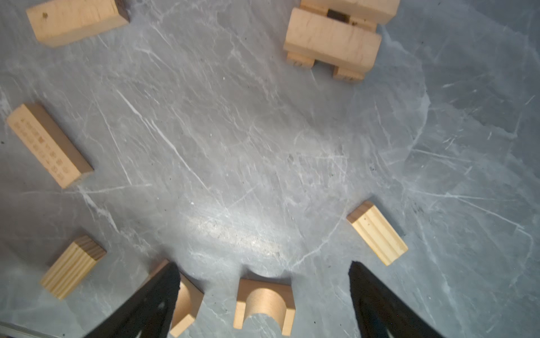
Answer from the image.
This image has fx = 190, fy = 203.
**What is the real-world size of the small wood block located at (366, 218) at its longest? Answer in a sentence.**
From one end to the other, the small wood block located at (366, 218) is roughly 6.3 cm.

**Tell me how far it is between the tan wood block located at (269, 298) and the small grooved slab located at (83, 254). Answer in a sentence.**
The 3D distance between the tan wood block located at (269, 298) and the small grooved slab located at (83, 254) comes to 19.4 cm.

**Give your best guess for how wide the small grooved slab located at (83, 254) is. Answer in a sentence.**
For the small grooved slab located at (83, 254), the width is 3.0 cm.

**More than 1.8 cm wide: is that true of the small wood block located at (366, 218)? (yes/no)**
yes

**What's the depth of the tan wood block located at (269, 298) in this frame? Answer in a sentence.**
In this image, the depth of the tan wood block located at (269, 298) is roughly 20.0 cm.

